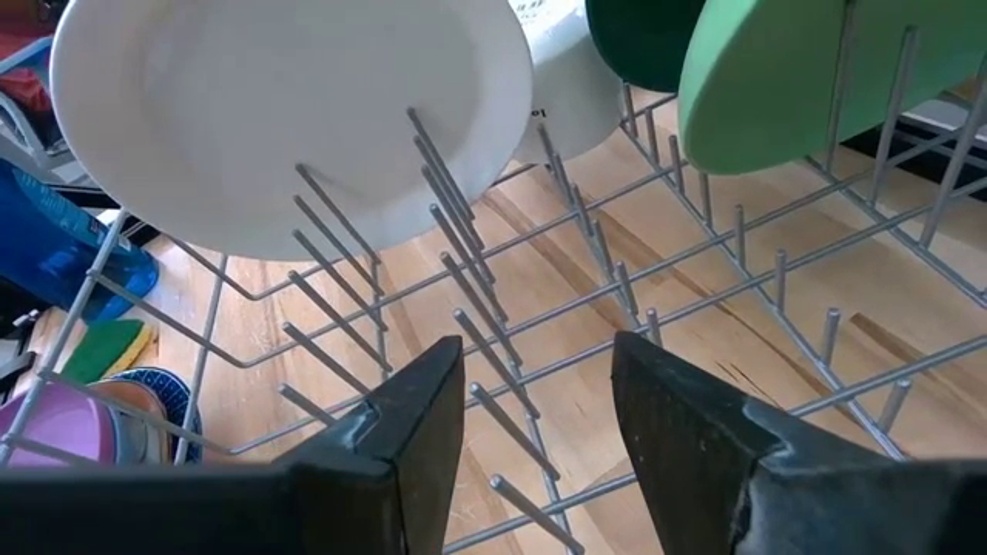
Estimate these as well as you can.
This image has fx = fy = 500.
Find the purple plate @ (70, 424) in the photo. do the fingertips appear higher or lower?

higher

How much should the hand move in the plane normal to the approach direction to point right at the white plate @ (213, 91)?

14 centimetres left / 5 centimetres up

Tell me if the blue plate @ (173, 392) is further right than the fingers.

no

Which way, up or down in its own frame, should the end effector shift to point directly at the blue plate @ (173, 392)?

down

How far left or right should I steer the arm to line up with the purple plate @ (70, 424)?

30 centimetres left

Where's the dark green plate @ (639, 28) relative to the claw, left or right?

right

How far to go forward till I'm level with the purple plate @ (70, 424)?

18 centimetres

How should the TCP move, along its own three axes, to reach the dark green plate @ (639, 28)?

7 centimetres right / 9 centimetres up / 20 centimetres forward

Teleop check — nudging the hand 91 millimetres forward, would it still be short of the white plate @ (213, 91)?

yes

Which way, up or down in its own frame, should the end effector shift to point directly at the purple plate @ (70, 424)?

down

